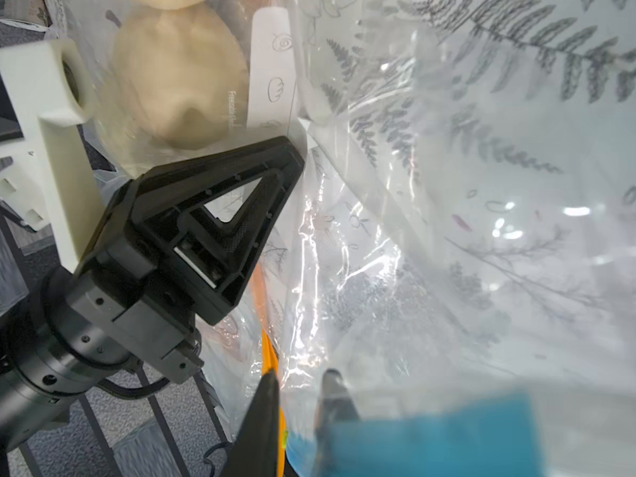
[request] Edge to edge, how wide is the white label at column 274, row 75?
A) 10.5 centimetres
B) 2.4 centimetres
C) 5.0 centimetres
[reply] B)
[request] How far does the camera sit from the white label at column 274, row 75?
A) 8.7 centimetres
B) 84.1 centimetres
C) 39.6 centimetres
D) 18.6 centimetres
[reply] D)
